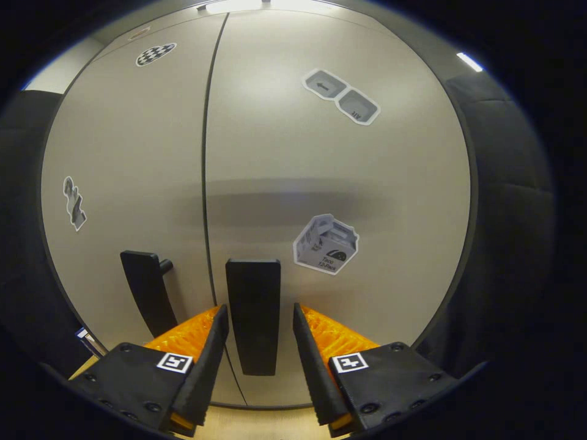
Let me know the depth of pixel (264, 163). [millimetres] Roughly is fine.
121 mm
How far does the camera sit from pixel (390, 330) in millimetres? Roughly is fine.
169 mm
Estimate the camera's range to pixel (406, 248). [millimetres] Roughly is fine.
145 mm
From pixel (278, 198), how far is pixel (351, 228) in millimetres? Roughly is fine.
57 mm
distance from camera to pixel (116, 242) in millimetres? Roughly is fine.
118 mm
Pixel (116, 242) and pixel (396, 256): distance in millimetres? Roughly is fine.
242 mm
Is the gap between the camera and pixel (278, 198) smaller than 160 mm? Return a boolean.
true
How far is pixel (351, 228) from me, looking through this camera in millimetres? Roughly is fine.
136 mm
